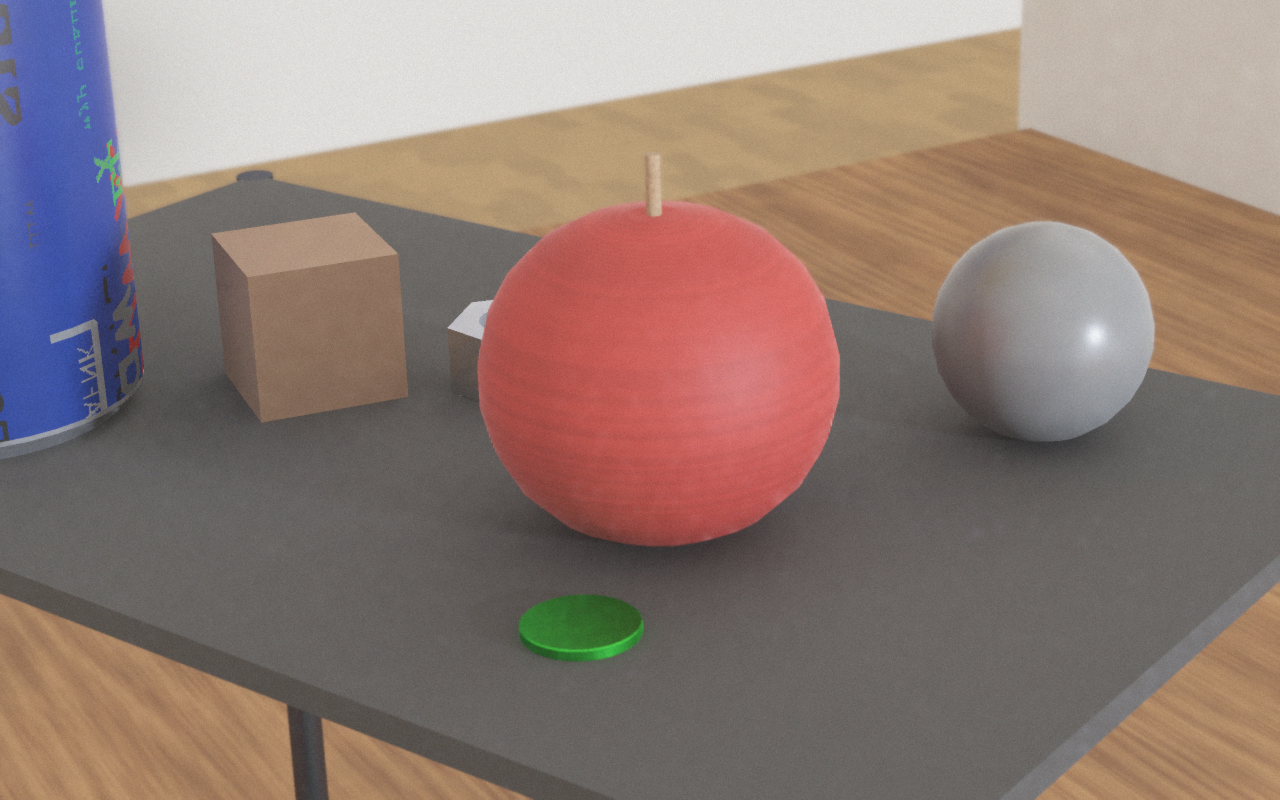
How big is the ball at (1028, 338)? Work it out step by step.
Real size ~ 3.9 cm
Opposite edges: (944, 380), (1141, 282)
Apparent size = sqrt((1141 - 944)**2 + (380 - 282)**2) = 220 px
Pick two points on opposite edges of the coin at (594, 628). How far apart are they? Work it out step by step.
Real size ~ 1.9 cm
Opposite edges: (519, 628), (642, 628)
Apparent size = 642 - 519 = 123 px
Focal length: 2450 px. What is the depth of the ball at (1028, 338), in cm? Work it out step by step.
Depth = focal length * real size / apparent size = 2450 * 3.9 / 220 = 43.4 cm
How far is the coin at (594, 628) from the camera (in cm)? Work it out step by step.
Depth = focal length * real size / apparent size = 2450 * 1.9 / 123 = 37.8 cm
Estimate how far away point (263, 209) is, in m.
0.594
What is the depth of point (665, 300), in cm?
38.1
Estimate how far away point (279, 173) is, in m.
4.638
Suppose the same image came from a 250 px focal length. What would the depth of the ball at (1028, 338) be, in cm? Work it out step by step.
Depth = focal length * real size / apparent size = 250 * 3.9 / 220 = 4.4 cm
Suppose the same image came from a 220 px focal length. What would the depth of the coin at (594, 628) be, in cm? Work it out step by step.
Depth = focal length * real size / apparent size = 220 * 1.9 / 123 = 3.4 cm
